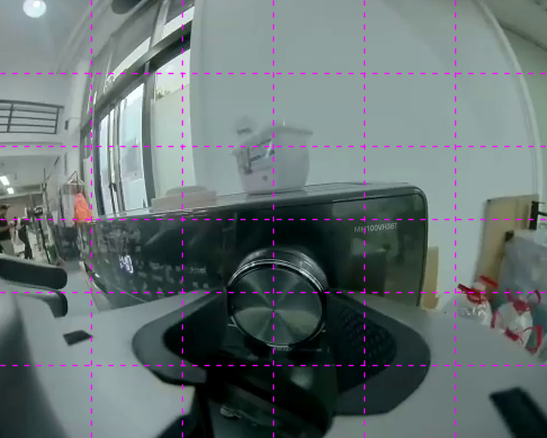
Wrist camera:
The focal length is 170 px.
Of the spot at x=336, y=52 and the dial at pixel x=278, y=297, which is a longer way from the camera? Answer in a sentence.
Of the two, the spot at x=336, y=52 and the dial at pixel x=278, y=297, the farther is the spot at x=336, y=52.
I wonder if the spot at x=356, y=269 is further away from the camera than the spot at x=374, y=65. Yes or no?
no
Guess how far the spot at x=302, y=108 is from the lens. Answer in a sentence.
The depth at the spot at x=302, y=108 is 77.0 cm.
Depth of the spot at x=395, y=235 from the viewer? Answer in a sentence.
The depth at the spot at x=395, y=235 is 9.2 cm.
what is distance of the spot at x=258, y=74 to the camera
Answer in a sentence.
The spot at x=258, y=74 sits 78.6 cm from the camera.
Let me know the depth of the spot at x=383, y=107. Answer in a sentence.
The depth at the spot at x=383, y=107 is 65.0 cm.
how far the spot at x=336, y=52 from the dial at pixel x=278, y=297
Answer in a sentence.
The estimated distance from the dial at pixel x=278, y=297 to the spot at x=336, y=52 is 112.9 cm.
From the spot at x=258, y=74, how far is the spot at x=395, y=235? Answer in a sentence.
The 3D distance between the spot at x=258, y=74 and the spot at x=395, y=235 comes to 110.1 cm.
